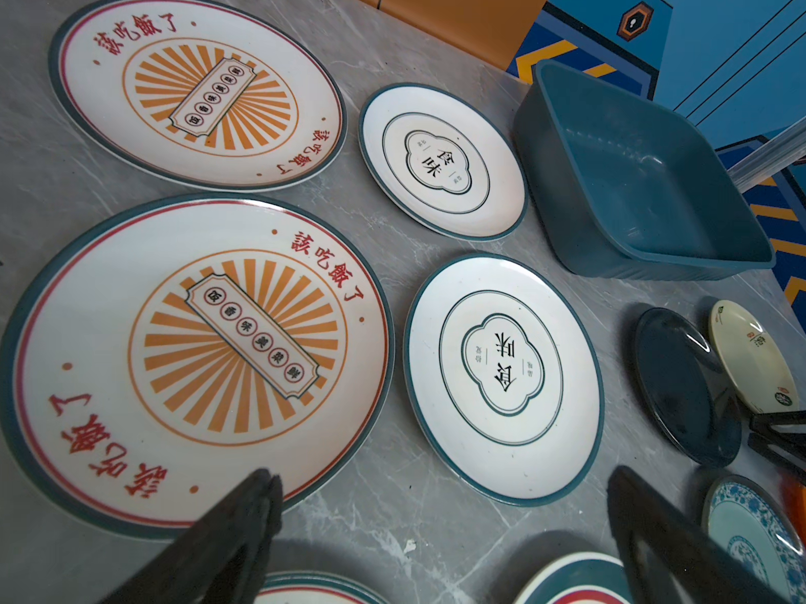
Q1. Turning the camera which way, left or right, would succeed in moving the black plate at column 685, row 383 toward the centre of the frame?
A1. right

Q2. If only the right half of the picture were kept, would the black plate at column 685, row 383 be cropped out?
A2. no

